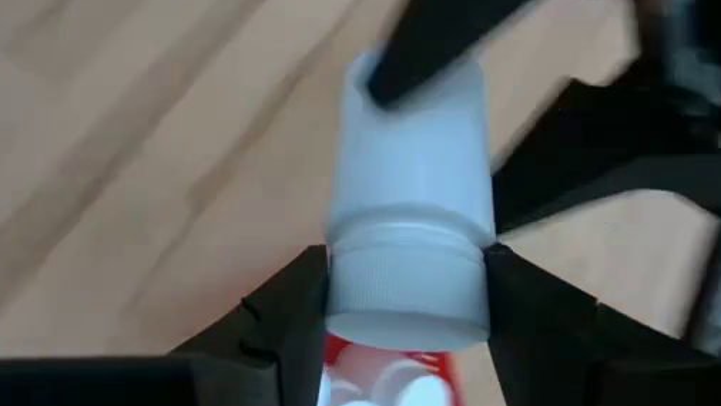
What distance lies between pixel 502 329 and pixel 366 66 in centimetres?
6.8

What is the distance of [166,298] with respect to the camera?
0.25 metres

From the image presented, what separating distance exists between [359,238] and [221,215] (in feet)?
0.63

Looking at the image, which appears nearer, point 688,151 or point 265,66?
point 688,151

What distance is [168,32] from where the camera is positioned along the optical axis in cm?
24.8

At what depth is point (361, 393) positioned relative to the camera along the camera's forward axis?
0.772 ft

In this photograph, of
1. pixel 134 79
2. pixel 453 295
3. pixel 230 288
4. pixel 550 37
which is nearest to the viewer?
pixel 453 295

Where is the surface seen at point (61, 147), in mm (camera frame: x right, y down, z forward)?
(-149, -28, 225)

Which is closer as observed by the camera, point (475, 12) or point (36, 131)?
point (475, 12)

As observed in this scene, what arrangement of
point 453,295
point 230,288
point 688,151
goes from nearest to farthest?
point 453,295 < point 688,151 < point 230,288

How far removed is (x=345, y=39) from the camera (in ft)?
0.99

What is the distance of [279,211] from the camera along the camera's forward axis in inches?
11.08

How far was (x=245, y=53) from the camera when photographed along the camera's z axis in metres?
0.27

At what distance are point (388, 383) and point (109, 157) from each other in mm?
187

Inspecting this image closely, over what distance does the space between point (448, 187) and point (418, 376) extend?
0.598 feet

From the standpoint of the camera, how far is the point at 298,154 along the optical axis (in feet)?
0.94

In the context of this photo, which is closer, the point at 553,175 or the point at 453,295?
the point at 453,295

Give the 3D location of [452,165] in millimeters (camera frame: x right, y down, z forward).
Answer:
(19, -8, 97)

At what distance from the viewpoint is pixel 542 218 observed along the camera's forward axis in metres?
0.14

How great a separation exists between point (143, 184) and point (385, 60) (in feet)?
0.62

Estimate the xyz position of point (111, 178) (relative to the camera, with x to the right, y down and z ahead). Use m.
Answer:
(-0.129, -0.013, 0.236)

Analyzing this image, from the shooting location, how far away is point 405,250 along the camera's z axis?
0.285 feet

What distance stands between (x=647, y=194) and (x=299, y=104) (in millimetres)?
391
